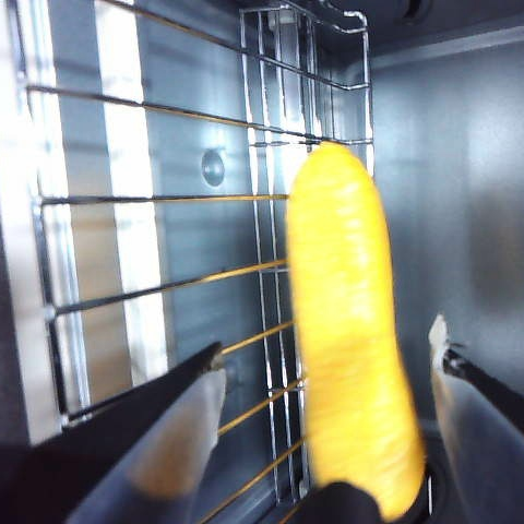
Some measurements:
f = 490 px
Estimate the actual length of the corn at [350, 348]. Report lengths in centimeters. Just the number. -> 9.3
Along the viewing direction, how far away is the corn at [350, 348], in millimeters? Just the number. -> 128
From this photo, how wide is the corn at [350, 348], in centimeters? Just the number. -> 2.6
